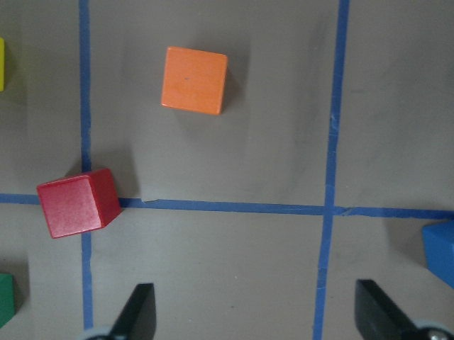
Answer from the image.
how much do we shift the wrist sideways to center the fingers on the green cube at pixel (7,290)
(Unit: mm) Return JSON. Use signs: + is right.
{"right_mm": -241}
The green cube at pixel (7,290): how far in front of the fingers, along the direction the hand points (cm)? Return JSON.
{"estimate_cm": 17.1}
